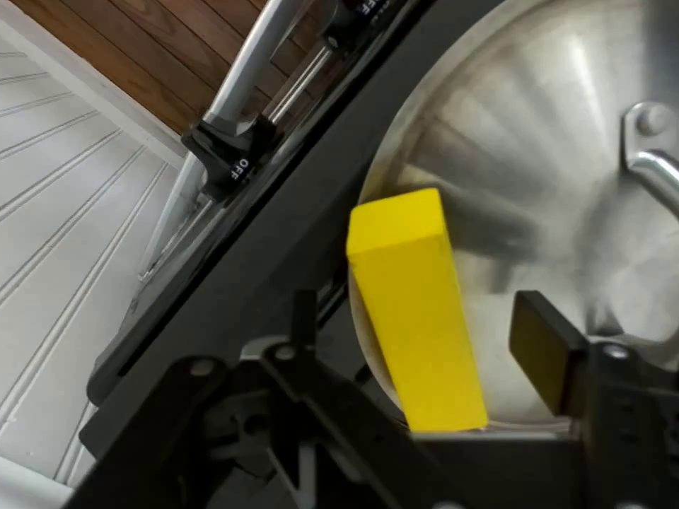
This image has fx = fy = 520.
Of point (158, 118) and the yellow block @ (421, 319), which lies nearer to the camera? The yellow block @ (421, 319)
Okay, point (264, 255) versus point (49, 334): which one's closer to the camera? Point (264, 255)
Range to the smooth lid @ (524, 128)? Roughly 168 millimeters
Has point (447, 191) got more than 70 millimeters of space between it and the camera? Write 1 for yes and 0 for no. 1
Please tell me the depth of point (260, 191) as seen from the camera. Roughly 185 millimeters
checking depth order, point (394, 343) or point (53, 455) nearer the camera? Point (394, 343)
